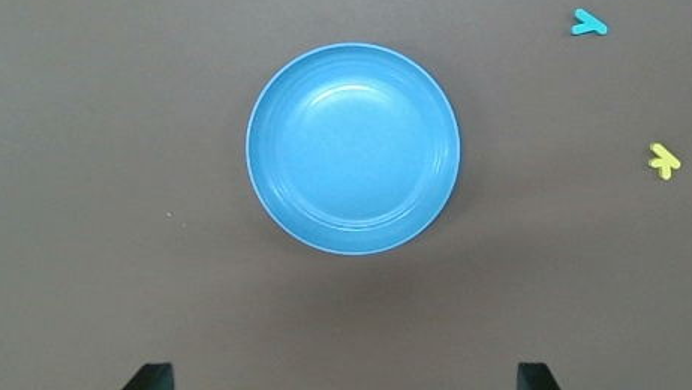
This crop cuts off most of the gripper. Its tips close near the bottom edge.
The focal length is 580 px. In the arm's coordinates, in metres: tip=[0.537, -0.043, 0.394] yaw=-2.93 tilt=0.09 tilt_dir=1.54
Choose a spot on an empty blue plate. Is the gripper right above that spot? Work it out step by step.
Empty blue plate: pixel (352, 147)
Going straight down, the gripper lands at: (382, 148)
Gap right in the image ≈ -0.027 m
Gap up in the image ≈ 0.002 m
Image right, in the arm's axes = (cos(yaw), sin(yaw)) = (cos(-2.93), sin(-2.93)) = (-0.978, -0.210)
Image up, in the arm's axes = (-sin(yaw), cos(yaw)) = (0.210, -0.978)
Move = gap right × image right + gap up × image up = -0.027 × (-0.978, -0.210) + 0.002 × (0.210, -0.978) = (0.027, 0.004) m
New position = tip + move = (0.537, -0.043) + (0.027, 0.004) = (0.564, -0.039) m
Length of the move = √(0.027² + 0.004²) = 0.027 m
Lined up (within 0.02 m)? 0.027 ≥ 0.02, so no
